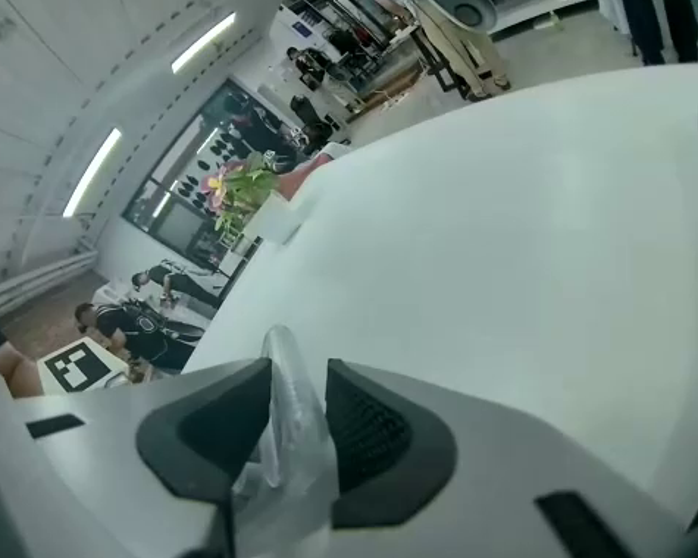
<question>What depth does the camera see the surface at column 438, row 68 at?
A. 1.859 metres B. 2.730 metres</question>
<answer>A</answer>
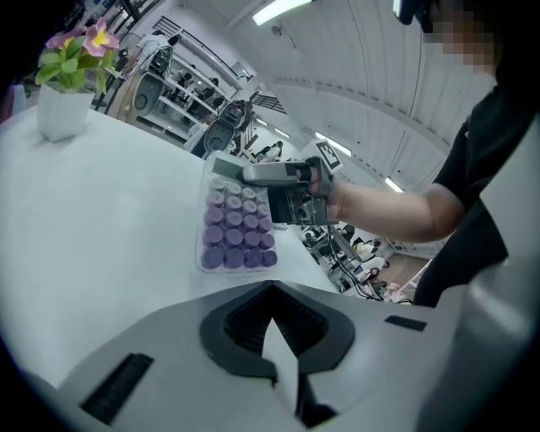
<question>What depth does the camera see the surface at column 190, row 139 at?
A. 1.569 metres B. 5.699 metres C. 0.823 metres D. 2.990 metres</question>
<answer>A</answer>
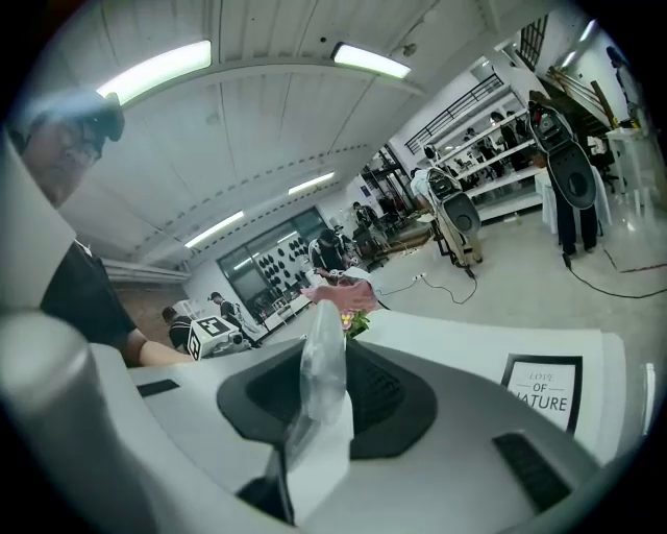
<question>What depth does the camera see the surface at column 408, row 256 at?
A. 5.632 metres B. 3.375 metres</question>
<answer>B</answer>
